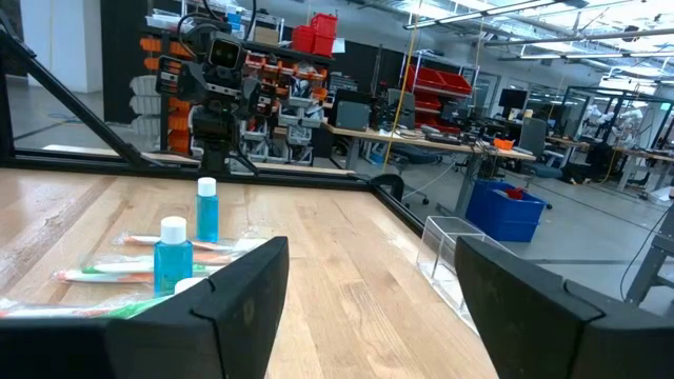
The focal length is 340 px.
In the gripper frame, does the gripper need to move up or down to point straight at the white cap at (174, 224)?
down
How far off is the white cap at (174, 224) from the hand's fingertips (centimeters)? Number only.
27.1
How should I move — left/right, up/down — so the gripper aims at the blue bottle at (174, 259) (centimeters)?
left by 17.1, down by 12.2
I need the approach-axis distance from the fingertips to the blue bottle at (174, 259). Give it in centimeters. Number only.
18.9
